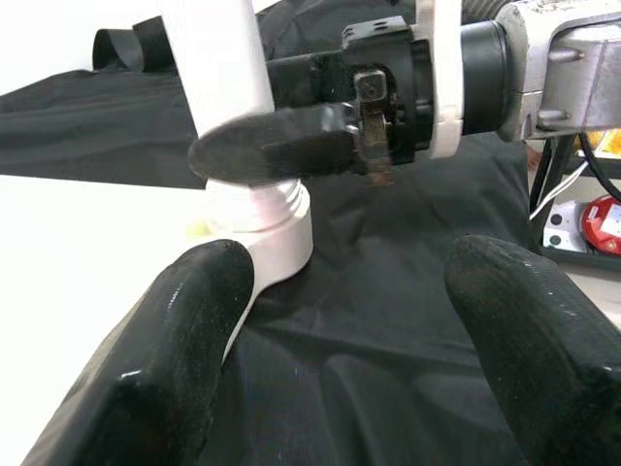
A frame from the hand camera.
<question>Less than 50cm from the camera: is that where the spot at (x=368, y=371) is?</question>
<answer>Yes</answer>
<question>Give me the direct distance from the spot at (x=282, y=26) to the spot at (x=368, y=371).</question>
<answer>Approximately 47.0cm</answer>
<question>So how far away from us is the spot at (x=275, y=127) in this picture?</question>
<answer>Approximately 14.2cm</answer>
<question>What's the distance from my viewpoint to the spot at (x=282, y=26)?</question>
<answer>Approximately 50.9cm</answer>
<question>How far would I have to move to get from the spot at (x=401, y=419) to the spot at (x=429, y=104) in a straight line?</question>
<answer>Approximately 13.3cm</answer>
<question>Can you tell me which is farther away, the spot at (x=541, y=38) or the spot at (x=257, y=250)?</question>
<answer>The spot at (x=257, y=250)</answer>
